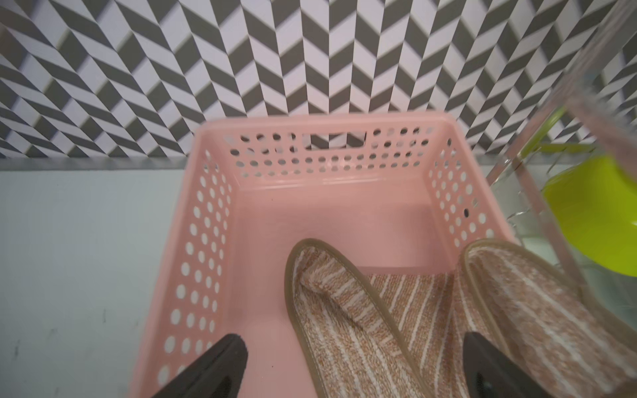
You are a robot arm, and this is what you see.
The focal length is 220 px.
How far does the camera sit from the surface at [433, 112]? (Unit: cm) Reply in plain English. About 26.0 centimetres.
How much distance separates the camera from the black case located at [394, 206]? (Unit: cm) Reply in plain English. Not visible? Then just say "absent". absent
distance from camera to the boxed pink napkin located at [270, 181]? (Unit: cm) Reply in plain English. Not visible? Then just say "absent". absent
